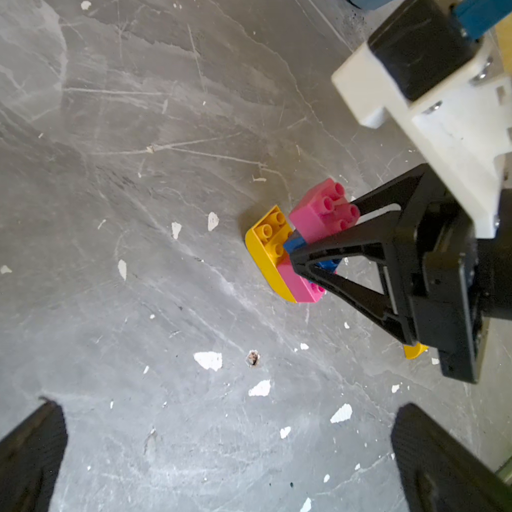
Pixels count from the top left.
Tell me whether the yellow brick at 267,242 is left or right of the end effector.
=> From what I can see, right.
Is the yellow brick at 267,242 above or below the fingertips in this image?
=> In the image, the yellow brick at 267,242 is above the fingertips.
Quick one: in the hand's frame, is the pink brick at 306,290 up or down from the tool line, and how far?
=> Shift 0.052 meters down.
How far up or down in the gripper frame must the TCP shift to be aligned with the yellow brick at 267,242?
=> Go 0.028 meters down.
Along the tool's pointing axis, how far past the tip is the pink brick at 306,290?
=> The pink brick at 306,290 is 0.129 meters ahead.
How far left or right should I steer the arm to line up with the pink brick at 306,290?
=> Around 0.057 meters to the right.
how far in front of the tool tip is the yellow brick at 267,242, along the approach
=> 0.150 meters from the fingertips.
